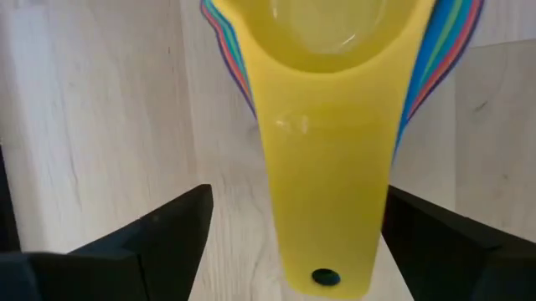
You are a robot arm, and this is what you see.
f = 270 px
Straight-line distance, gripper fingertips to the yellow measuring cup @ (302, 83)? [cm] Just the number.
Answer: 6.0
